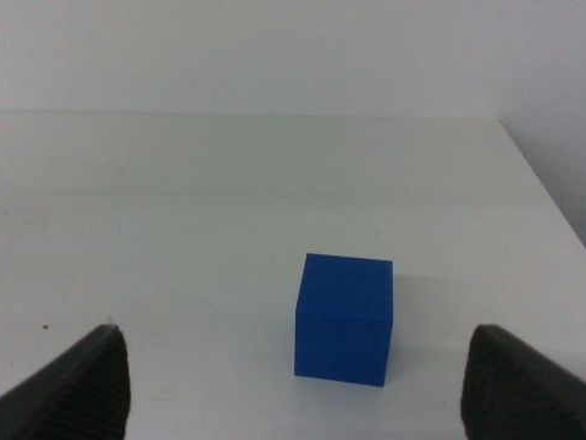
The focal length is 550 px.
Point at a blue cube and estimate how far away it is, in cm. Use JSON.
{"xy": [344, 300], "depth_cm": 28.6}
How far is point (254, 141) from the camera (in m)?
0.574
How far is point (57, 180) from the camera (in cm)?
50.0
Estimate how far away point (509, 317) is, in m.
0.356
